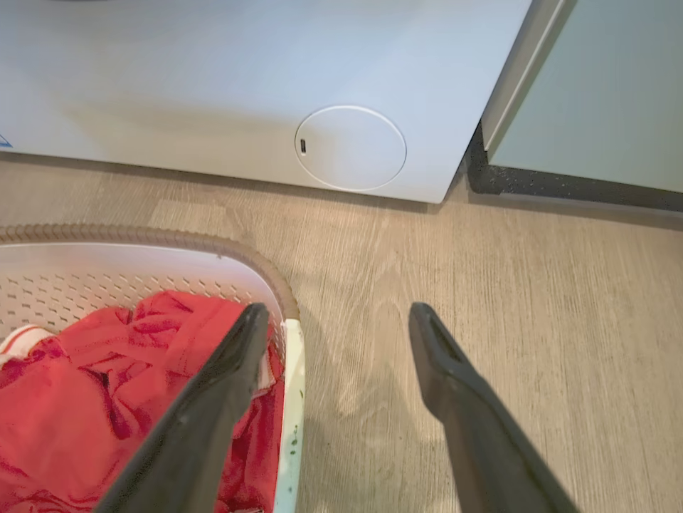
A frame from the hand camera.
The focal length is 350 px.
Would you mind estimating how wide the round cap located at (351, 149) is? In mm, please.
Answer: 108 millimeters
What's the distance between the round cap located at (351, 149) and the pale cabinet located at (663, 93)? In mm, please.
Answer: 258 millimeters
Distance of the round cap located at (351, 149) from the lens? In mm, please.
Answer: 348 millimeters
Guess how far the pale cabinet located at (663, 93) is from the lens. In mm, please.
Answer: 264 millimeters
